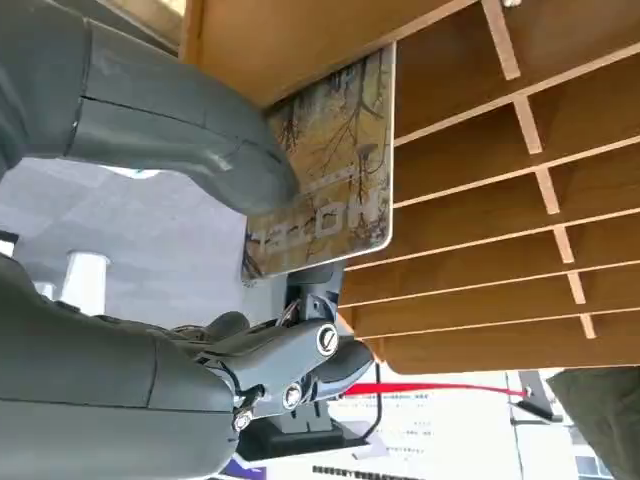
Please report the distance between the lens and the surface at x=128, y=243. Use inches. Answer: Approximately 102.0 inches.
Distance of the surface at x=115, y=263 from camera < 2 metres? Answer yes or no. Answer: no
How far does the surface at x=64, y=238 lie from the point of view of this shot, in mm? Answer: 2495 millimetres or so.
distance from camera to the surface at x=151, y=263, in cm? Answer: Approximately 295.9 centimetres.
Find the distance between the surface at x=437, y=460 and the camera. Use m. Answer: Its depth is about 5.136 metres.
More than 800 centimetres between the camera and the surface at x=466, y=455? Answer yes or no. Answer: no
